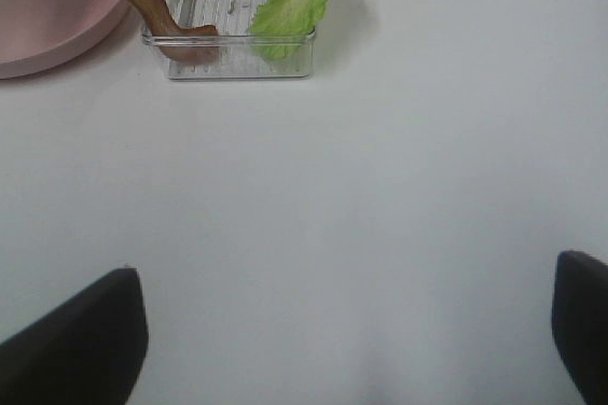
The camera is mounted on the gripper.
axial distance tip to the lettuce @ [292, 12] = 35 cm
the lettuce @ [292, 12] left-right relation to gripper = left
